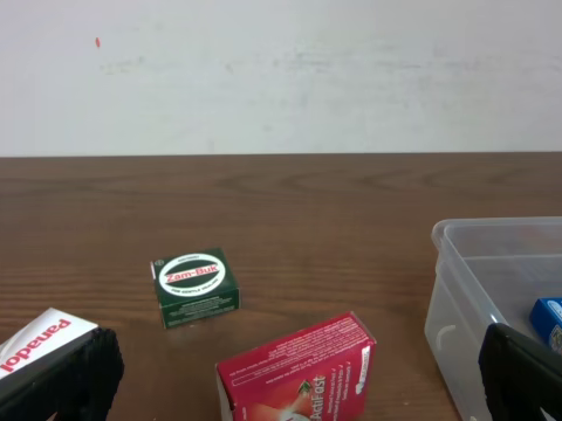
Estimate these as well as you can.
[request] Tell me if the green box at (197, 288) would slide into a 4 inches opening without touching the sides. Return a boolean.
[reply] true
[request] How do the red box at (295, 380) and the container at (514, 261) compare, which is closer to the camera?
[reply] the red box
